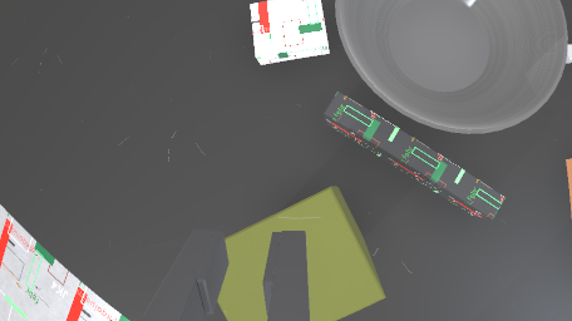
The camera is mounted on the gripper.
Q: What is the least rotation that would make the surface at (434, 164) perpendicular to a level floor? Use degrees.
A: 90 deg.
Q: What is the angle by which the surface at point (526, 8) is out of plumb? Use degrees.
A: 33 deg.
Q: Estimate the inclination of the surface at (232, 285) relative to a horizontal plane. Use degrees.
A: 0 deg.
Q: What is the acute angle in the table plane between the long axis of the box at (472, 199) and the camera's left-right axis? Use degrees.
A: 32 deg.
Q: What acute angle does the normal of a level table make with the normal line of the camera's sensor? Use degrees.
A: 9 deg.
